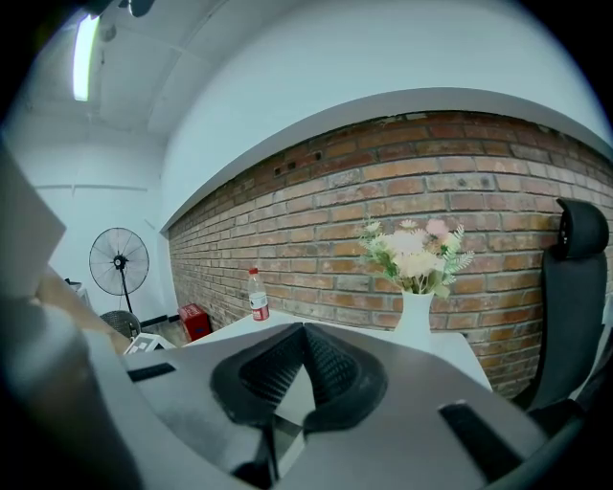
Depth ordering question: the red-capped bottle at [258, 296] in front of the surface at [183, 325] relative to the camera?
yes
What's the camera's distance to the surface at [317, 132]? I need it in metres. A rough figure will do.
Seen from the camera, the surface at [317, 132] lies at a depth of 0.41 metres.
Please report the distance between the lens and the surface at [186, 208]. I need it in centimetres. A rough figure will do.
Along the camera's viewing axis, the surface at [186, 208] is 96 centimetres out.
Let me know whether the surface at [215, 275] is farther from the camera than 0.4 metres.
yes
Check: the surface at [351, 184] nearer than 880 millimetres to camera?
yes
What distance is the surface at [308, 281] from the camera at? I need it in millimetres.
From the viewpoint of this photo, the surface at [308, 281] is 527 millimetres away.
